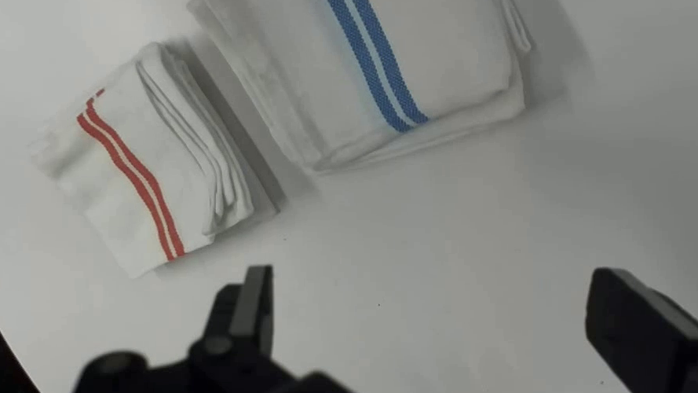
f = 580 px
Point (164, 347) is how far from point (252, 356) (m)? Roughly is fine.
0.53
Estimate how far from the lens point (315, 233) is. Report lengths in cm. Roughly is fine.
47
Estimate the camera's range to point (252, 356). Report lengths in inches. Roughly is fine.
4
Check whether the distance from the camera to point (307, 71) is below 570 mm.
Yes
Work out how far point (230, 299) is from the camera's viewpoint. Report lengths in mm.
138
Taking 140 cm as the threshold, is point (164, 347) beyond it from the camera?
No
